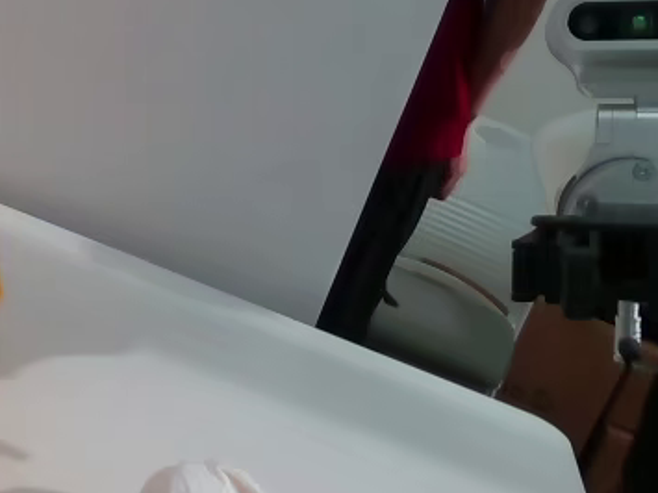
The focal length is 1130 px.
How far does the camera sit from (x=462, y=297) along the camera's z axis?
192.1 centimetres

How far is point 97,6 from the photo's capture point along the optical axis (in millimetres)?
803

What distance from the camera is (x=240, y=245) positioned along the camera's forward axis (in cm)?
85.3

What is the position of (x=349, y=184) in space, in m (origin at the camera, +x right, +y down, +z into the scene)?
(0.015, -0.046, 0.838)

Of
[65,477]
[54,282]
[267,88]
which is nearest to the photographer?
[65,477]

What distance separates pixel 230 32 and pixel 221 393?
283mm

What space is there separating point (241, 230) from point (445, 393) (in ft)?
0.644

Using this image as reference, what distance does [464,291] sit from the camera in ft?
6.335

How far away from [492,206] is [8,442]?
1.569 m

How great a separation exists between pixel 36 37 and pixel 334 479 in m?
0.401

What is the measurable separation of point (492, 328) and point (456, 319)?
2.42 inches

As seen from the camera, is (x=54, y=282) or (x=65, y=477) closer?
(x=65, y=477)

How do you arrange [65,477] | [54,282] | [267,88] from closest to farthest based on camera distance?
[65,477]
[54,282]
[267,88]

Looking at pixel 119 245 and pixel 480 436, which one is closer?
pixel 480 436

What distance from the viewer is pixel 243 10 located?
2.631ft

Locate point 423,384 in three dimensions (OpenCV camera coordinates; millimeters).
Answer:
(66, 97, 790)

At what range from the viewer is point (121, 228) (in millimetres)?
851

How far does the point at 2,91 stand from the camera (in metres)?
0.822

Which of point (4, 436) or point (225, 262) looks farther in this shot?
point (225, 262)

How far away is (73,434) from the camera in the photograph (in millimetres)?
549

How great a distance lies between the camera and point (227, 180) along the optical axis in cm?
83.8

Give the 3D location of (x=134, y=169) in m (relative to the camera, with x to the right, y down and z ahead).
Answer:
(-0.144, -0.057, 0.837)

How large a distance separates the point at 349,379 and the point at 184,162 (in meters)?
0.211
